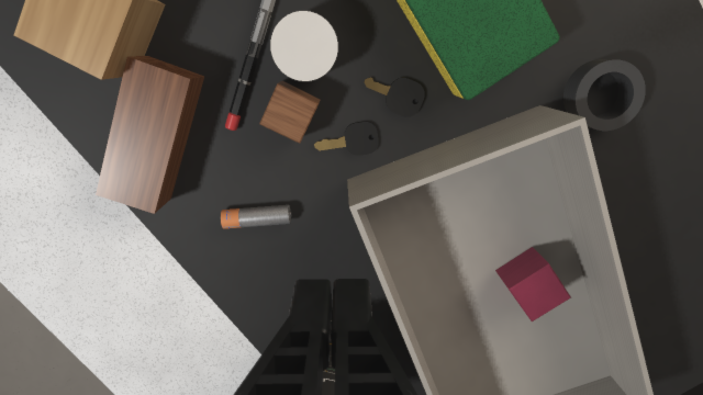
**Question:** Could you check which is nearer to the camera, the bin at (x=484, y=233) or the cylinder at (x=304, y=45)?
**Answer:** The cylinder.

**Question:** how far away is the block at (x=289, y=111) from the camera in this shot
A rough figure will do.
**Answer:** 318 mm.

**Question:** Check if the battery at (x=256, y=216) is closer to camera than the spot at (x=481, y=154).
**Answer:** No.

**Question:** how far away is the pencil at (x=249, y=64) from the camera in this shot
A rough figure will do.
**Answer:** 330 mm.

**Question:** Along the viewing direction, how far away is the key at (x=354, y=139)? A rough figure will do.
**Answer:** 352 mm.

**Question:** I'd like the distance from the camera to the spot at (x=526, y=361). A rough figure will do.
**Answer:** 410 mm.

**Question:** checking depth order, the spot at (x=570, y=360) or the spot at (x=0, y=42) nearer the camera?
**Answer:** The spot at (x=0, y=42).

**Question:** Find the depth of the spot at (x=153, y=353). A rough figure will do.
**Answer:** 402 mm.

